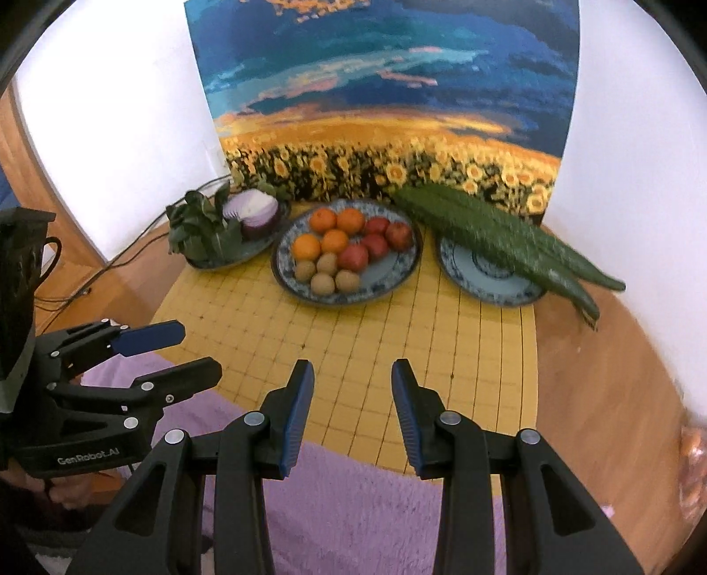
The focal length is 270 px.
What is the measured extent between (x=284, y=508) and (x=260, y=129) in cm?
44.0

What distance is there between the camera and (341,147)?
0.320 meters

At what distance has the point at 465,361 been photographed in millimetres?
228

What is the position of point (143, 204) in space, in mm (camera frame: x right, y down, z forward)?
(-430, -188, 409)

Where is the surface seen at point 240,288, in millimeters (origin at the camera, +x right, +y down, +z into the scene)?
(-139, -10, 312)

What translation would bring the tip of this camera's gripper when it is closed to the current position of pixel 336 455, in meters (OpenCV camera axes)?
(-0.015, 0.089, 0.059)

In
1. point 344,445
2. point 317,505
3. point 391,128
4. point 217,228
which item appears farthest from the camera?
point 217,228

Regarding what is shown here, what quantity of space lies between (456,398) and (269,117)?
0.399m

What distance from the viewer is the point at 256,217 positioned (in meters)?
0.317

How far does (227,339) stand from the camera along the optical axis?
0.270m

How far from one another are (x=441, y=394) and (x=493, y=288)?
13.0 cm

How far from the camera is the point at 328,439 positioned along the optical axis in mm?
202

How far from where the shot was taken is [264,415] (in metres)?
0.078

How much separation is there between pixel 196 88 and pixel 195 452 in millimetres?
550

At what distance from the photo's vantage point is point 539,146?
0.232m

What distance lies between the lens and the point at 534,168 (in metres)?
0.256

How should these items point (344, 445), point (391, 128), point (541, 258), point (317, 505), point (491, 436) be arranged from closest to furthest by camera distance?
1. point (491, 436)
2. point (317, 505)
3. point (344, 445)
4. point (541, 258)
5. point (391, 128)

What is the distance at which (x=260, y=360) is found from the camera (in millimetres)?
252

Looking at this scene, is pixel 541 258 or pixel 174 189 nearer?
pixel 541 258

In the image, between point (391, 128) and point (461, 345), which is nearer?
point (461, 345)

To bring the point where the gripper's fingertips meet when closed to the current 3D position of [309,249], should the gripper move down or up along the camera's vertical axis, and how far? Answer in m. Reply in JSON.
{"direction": "up", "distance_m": 0.087}

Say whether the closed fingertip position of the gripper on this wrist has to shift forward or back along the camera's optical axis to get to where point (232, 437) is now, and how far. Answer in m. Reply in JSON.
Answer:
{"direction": "back", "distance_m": 0.063}

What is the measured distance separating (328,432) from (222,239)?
24.7cm

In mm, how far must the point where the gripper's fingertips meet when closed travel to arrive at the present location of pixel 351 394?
106

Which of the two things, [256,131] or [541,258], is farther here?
[256,131]

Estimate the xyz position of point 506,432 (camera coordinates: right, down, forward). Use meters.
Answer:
(0.128, 0.114, 0.183)

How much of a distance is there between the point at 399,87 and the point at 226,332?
0.336m
